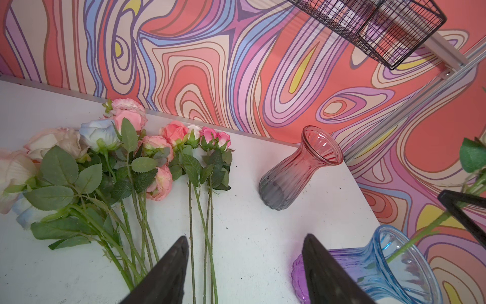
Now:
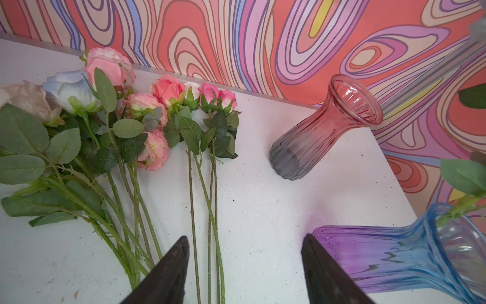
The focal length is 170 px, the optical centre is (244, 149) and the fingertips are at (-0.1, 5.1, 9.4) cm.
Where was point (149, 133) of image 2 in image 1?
[159, 168]
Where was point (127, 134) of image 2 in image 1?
[142, 169]
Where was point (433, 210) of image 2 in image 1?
[378, 230]
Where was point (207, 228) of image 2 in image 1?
[203, 253]
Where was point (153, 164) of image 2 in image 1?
[159, 194]
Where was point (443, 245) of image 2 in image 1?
[385, 257]
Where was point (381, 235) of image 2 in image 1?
[348, 255]
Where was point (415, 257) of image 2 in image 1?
[370, 270]
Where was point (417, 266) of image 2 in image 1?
[372, 278]
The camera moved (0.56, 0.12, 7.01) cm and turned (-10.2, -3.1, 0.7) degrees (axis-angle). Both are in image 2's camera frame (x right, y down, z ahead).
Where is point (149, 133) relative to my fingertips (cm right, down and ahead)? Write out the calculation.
Match in image 1: (159, 168)
Lens distortion: small
Without the rotation = (159, 168) rotated by (10.2, 3.1, -0.7) degrees = (171, 138)
Parallax in x = 171 − 149 = 22 px
Pixels from centre = 171 − 244 = -73 px
Depth = (focal length × move right − pixels from centre × move ahead) ÷ parallax = (170 × 0.56 − (-73) × 7.01) ÷ 22 = (95.2 − (-511.73)) ÷ 22 = 606.93 ÷ 22 = 27.6 cm
Right of the camera ≈ -15.5 cm
Down from the camera ≈ -2.3 cm
From the fingertips = (right, down, depth) − fingertips = (-15.5, -2.3, 27.6) − (-0.1, 5.1, 9.4) = (-15.4, -7.4, 18.2) cm
Between the fingers? no
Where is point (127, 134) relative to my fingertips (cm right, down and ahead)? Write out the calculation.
Match in image 1: (142, 169)
Lens distortion: small
Without the rotation = (142, 169) rotated by (10.2, 3.1, -0.7) degrees = (155, 140)
Parallax in x = 155 − 127 = 28 px
Pixels from centre = 155 − 244 = -89 px
Depth = (focal length × move right − pixels from centre × move ahead) ÷ parallax = (170 × 0.56 − (-89) × 7.01) ÷ 28 = (95.2 − (-623.89)) ÷ 28 = 719.09 ÷ 28 = 25.7 cm
Right of the camera ≈ -17.8 cm
Down from the camera ≈ -2.1 cm
From the fingertips = (right, down, depth) − fingertips = (-17.8, -2.1, 25.7) − (-0.1, 5.1, 9.4) = (-17.7, -7.2, 16.3) cm
Between the fingers? no
